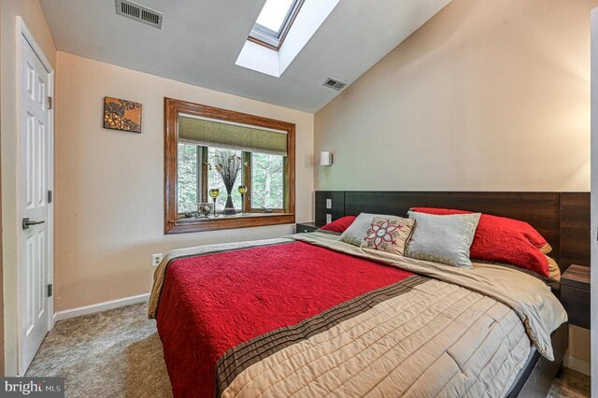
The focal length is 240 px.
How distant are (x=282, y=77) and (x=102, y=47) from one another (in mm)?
1710

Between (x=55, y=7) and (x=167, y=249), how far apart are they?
2.17 metres

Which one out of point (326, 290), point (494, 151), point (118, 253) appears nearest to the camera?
point (326, 290)

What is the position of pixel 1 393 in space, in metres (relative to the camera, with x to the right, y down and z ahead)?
(-1.36, 0.89, 1.11)

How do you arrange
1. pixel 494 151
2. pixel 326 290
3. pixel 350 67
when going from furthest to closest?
pixel 350 67, pixel 494 151, pixel 326 290

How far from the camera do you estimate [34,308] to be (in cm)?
168

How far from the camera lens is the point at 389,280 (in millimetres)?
1373

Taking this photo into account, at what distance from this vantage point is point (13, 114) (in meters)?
1.33

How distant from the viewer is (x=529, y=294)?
1.22m

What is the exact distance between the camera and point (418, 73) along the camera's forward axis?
8.13 ft

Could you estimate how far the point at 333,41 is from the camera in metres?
2.45

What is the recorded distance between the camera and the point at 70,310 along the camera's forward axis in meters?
2.18

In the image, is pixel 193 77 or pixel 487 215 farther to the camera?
pixel 193 77

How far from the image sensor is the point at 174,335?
117 centimetres

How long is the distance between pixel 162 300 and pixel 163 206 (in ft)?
4.23

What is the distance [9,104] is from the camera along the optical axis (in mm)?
1291

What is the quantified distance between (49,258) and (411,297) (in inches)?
106

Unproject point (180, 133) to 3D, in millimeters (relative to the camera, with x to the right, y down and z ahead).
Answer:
(-1333, -743, 2748)

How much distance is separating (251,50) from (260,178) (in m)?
1.59

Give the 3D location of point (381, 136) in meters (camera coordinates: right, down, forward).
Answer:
(0.96, -0.72, 2.82)

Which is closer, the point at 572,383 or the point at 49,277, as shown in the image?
the point at 572,383

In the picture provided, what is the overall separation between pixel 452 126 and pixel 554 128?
2.18 ft
